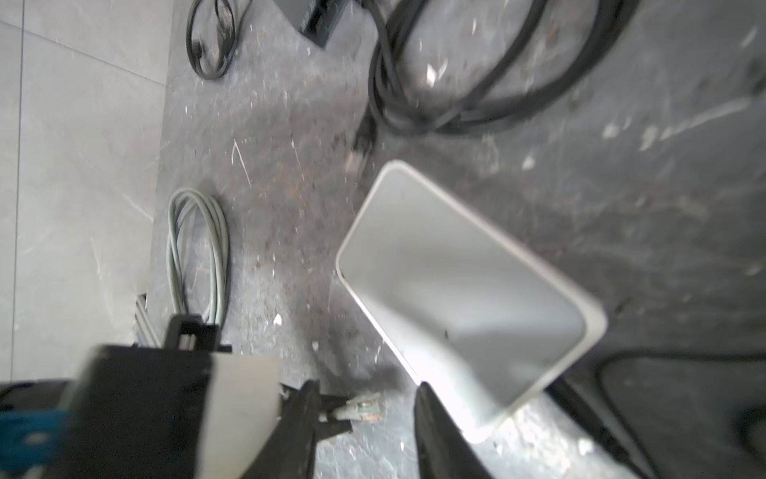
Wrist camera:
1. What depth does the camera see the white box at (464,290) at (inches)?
4 inches.
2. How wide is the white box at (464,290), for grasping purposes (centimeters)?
7 centimeters.
